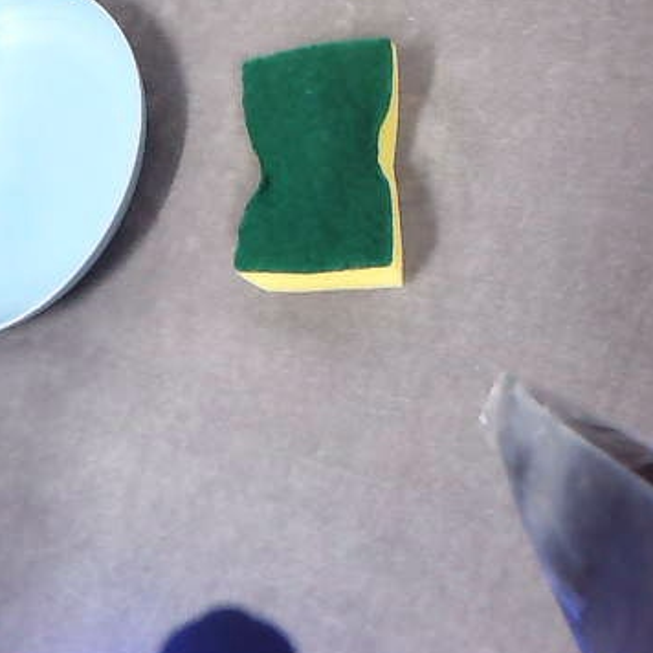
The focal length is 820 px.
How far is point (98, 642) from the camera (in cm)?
35.9
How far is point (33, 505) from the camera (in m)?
0.392
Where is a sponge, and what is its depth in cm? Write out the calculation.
Pixel: (320, 226)
Opposite edges: (313, 46), (319, 288)
Span in the image = √((319 - 313)² + (288 - 46)²) = 242 px
Real span ≈ 10.4 cm
Depth = focal length × real span / span in the image = 820 × 10.4 / 242 = 35.2 cm
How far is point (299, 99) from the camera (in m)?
0.350
